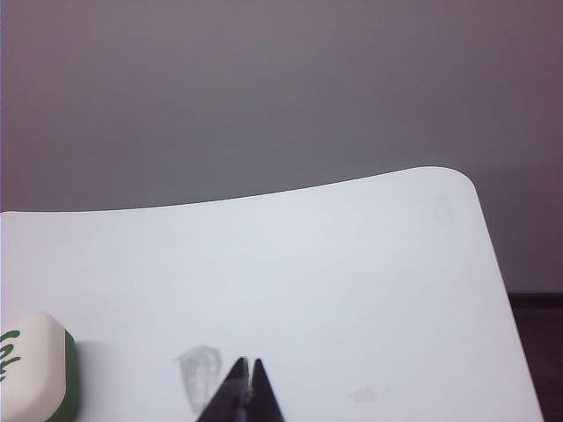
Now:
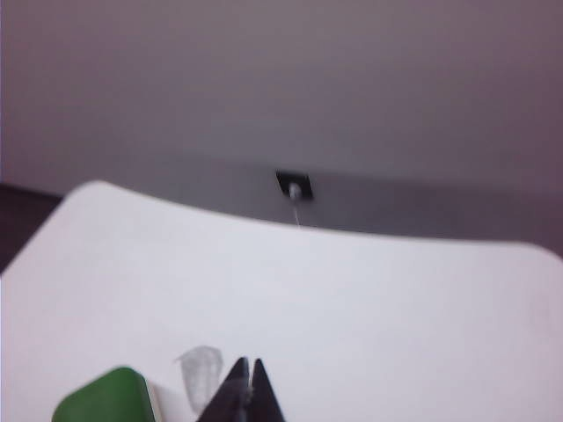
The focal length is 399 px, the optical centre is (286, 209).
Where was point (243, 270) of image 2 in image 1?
[145, 247]
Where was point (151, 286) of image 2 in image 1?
[42, 285]
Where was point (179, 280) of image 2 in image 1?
[73, 272]
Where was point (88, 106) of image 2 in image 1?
out of view
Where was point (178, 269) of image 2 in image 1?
[73, 264]
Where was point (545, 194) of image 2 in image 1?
hidden
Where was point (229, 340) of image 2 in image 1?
[128, 309]
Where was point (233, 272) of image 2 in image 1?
[134, 251]
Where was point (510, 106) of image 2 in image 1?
[386, 88]
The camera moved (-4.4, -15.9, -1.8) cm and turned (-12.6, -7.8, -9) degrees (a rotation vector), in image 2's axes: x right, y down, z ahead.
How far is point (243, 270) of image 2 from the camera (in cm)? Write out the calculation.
Same point in image 1: (145, 247)
Lens distortion: small
Without the rotation = (145, 247) rotated by (12.6, 7.8, 9) degrees = (205, 142)
Parallax in y = 142 - 270 = -128 px
Pixels from centre = 142 - 209 = -67 px
Depth = (focal length · move down - pixels from centre · move ahead) / parallax = (399 · (-15.9) - (-67) · (-1.8)) / (-128) = (-6344.1 - 120.6) / (-128) = -6464.7 / (-128) = 50.5 cm
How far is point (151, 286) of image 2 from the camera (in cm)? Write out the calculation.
Same point in image 1: (42, 285)
Lens distortion: small
Without the rotation = (42, 285) rotated by (12.6, 7.8, 9) degrees = (111, 162)
Parallax in y = 162 - 286 = -124 px
Pixels from centre = 162 - 209 = -47 px
Depth = (focal length · move down - pixels from centre · move ahead) / parallax = (399 · (-15.9) - (-47) · (-1.8)) / (-124) = (-6344.1 - 84.6) / (-124) = -6428.7 / (-124) = 51.8 cm
